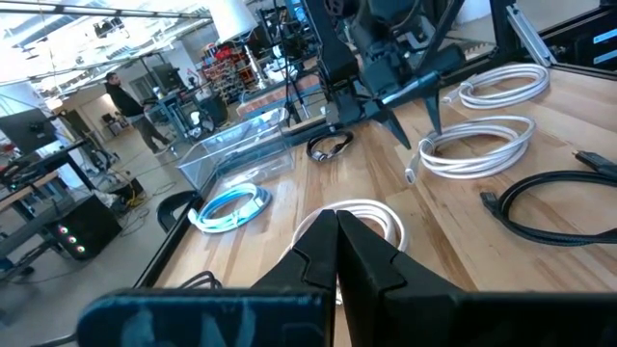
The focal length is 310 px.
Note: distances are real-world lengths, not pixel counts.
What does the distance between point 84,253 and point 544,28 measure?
12.535ft

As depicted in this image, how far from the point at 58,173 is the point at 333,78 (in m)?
3.937

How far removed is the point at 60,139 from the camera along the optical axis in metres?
3.617

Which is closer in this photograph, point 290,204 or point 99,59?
point 290,204

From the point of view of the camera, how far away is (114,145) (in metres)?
4.558

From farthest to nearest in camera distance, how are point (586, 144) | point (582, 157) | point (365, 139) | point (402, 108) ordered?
point (402, 108) → point (365, 139) → point (586, 144) → point (582, 157)

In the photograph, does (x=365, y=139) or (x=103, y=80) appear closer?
(x=365, y=139)

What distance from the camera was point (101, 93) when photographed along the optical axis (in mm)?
4555

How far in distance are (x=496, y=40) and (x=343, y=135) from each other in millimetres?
389

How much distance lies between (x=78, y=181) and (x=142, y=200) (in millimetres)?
731

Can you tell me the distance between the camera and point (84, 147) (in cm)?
403.4

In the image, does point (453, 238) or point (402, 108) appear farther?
point (402, 108)

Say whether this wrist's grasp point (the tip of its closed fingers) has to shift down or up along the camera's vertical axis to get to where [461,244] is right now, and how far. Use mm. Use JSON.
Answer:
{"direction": "down", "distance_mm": 48}

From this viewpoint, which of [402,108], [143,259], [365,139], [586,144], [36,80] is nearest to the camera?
[586,144]

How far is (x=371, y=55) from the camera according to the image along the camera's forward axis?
1.360 feet

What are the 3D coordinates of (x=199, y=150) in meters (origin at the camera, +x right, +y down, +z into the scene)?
(-0.269, -0.062, 0.750)

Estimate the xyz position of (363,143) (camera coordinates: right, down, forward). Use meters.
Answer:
(0.104, -0.065, 0.614)

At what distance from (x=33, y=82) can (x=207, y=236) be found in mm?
4954

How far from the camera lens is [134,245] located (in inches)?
116.99

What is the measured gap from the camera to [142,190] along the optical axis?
4405 millimetres

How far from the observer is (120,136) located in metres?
4.726

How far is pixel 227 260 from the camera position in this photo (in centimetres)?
45.6

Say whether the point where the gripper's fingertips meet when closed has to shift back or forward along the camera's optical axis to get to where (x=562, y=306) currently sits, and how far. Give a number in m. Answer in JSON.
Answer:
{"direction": "back", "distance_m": 0.075}

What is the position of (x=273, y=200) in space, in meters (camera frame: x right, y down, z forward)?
(-0.068, 0.043, 0.567)

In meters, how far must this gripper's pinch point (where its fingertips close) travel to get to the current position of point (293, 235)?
0.338

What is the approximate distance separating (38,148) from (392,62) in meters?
4.226

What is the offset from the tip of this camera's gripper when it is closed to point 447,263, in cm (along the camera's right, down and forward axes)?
(11.9, 6.3, 18.4)
